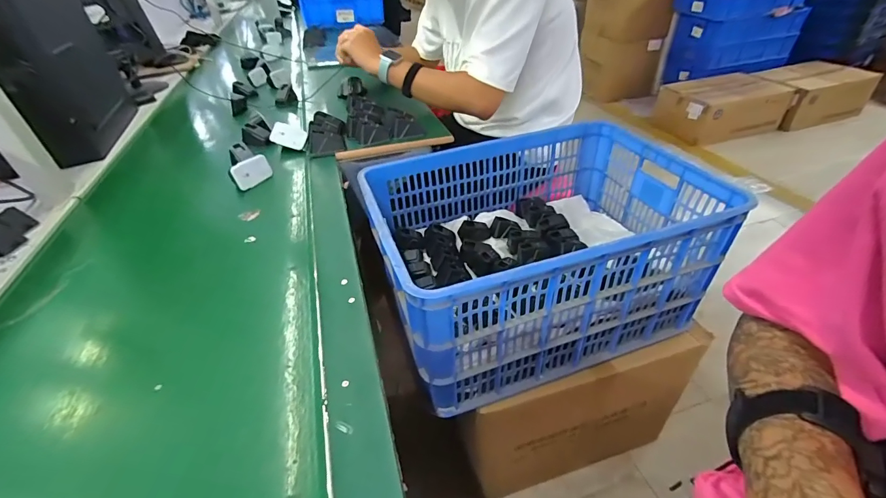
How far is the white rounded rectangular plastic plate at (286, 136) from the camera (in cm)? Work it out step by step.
Edges: (271, 130), (306, 140)
Actual size ≈ 7.5 cm
Apparent size = √((306 - 271)² + (140 - 130)²) = 36 px
Focal length ≈ 400 px
Distance = focal length · actual size / apparent size = 400 · 7.5 / 36 = 83.3 cm
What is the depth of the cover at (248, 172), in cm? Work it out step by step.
Edges: (233, 182), (268, 163)
Actual size ≈ 7.1 cm
Apparent size = √((268 - 233)² + (182 - 163)²) = 40 px
Distance = focal length · actual size / apparent size = 400 · 7.1 / 40 = 71.0 cm
